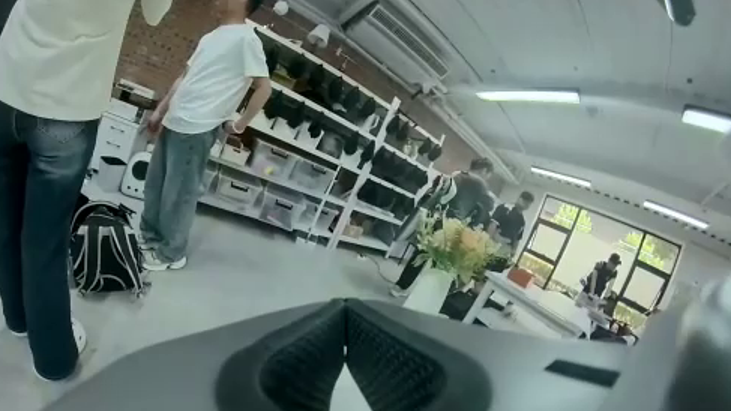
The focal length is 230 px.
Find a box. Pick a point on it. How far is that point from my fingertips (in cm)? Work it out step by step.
Where the fingertips would meet: at (355, 291), depth ≈ 11.0 cm
Box: at (273, 162), depth ≈ 212.9 cm
Ahead = object depth − fingertip depth = 212.9 − 11.0 = 201.9 cm
Right of the fingertips ≈ -64.0 cm
Down from the fingertips ≈ -29.6 cm
Total distance = √(ahead² + right² + down²) = √(201.9² + (-64.0)² + (-29.6)²) = 213.9 cm
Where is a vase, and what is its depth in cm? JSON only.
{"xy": [427, 296], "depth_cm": 42.3}
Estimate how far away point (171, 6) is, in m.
1.778
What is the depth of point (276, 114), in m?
2.077
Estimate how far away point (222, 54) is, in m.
0.957
